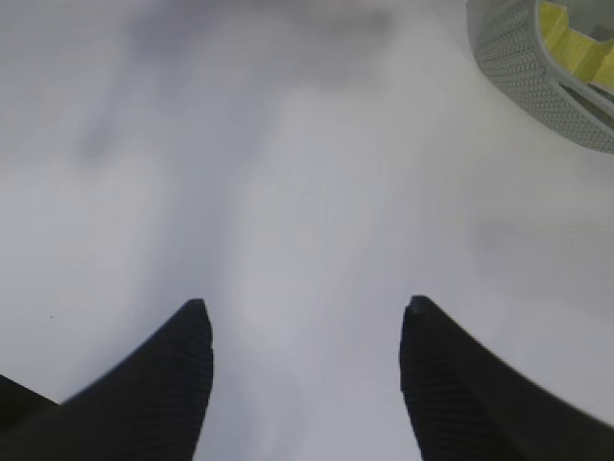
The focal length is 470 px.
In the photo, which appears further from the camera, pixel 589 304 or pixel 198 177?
pixel 589 304

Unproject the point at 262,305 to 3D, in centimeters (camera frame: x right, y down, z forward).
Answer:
(-3.3, 6.5, 33.1)

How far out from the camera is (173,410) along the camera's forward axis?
0.287 feet

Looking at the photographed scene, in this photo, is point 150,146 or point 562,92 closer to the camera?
point 562,92

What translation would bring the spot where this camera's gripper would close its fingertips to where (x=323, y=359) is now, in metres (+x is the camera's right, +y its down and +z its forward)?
(0.012, 0.081, 0.221)

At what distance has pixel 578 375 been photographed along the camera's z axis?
371 millimetres

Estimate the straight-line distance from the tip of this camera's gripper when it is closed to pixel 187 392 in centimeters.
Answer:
3.6

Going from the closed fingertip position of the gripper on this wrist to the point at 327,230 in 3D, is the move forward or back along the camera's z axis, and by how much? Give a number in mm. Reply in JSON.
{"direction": "forward", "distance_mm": 211}

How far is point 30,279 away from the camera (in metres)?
0.307

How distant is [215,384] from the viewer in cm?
33.2

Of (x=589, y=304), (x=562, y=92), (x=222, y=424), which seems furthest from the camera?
(x=589, y=304)

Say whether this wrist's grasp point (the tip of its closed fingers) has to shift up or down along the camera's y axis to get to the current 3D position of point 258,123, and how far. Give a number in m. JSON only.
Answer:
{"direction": "up", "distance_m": 0.085}

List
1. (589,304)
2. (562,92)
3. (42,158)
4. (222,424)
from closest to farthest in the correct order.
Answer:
1. (562,92)
2. (42,158)
3. (222,424)
4. (589,304)

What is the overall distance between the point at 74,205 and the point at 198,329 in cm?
24.2

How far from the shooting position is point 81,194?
306 millimetres

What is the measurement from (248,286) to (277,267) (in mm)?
24

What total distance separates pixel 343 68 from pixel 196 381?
0.261 metres

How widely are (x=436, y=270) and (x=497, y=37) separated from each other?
0.527 feet

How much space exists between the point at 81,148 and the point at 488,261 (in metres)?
0.294

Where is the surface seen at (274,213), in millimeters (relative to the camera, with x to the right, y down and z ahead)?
(-23, 1, 325)

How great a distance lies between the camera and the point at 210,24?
0.306 m

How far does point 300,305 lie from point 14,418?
0.206 meters

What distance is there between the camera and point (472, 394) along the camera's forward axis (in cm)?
7.6

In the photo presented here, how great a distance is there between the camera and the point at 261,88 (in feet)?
1.032

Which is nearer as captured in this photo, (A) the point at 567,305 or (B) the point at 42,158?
(B) the point at 42,158

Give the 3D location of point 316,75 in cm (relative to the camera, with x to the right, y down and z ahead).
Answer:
(0.5, -9.3, 31.9)

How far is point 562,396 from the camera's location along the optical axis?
372 millimetres
